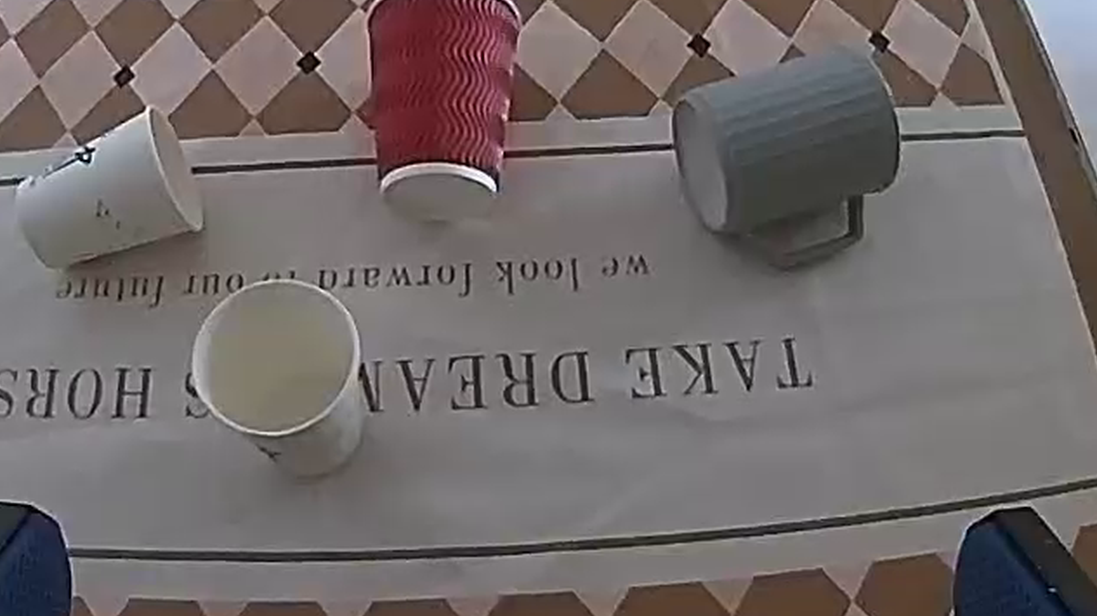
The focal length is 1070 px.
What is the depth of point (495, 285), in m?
0.581
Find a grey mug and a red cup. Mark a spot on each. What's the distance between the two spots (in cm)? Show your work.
Grey mug: pixel (781, 153), depth: about 53.9 cm
Red cup: pixel (445, 37), depth: about 57.1 cm
Difference across the image: about 18.6 cm
Depth difference = 57.1 - 53.9 = 3.2 cm
Straight-line distance = sqrt(difference across the image^2 + depth difference^2) = sqrt(18.6^2 + 3.2^2) = 18.9 cm
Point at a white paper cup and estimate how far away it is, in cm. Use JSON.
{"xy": [280, 349], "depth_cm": 48.6}
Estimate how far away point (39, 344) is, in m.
0.563
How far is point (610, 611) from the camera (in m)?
0.487
